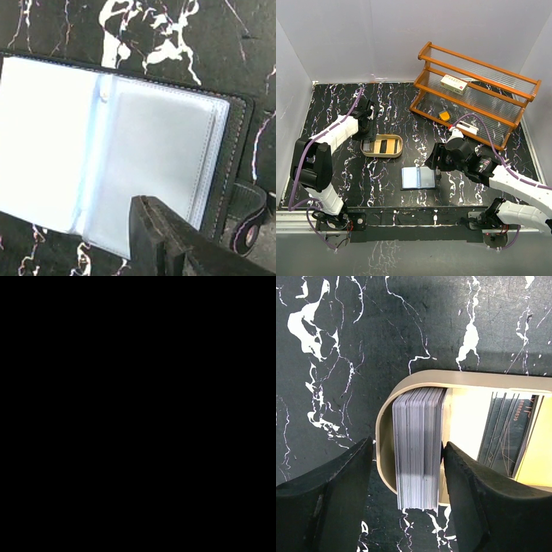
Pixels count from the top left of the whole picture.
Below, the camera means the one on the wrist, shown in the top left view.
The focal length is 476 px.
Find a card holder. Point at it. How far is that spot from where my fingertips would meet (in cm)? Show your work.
Where the fingertips would meet: at (51, 203), depth: about 14.9 cm
Card holder: at (106, 152), depth: about 26.8 cm
Forward = object depth - fingertip depth = 26.8 - 14.9 = 11.9 cm
Right of the fingertips: about 2.5 cm
Down from the fingertips: about -1.6 cm
Distance = sqrt(forward^2 + right^2 + down^2) = sqrt(11.9^2 + 2.5^2 + (-1.6)^2) = 12.3 cm
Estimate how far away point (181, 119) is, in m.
0.244
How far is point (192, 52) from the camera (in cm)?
24.1
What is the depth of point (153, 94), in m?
0.251
